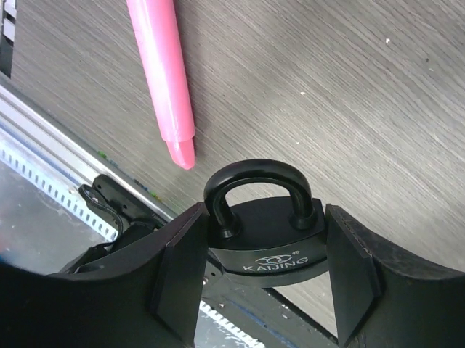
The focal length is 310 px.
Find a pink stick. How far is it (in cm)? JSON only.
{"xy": [152, 14], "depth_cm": 23.4}
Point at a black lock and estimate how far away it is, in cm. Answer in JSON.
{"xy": [267, 232], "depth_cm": 14.8}
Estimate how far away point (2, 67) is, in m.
0.364
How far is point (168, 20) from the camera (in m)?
0.244
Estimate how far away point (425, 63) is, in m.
0.218
